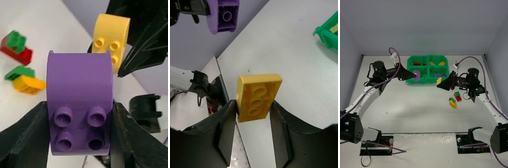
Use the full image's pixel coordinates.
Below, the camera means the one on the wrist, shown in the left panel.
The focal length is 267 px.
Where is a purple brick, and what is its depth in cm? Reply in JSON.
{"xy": [79, 101], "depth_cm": 12.4}
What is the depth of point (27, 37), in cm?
58.6
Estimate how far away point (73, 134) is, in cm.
13.4
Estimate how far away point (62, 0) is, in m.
0.822
